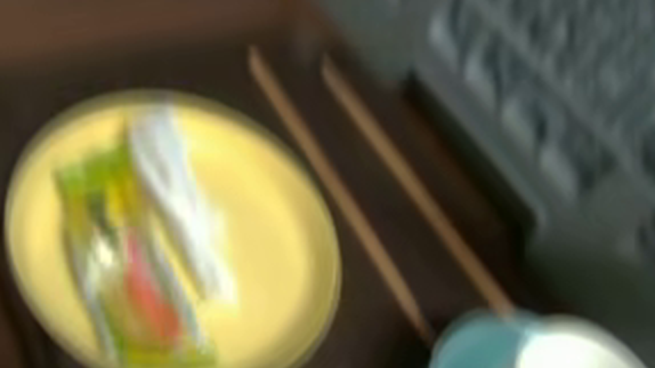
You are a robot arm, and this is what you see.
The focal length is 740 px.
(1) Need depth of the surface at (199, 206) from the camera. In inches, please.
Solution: 16.3
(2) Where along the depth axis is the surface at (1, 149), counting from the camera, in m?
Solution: 0.405
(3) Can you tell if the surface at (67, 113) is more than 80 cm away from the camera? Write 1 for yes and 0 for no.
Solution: 0
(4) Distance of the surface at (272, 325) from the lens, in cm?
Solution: 40.5
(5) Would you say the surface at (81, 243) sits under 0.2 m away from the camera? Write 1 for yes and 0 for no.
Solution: 0
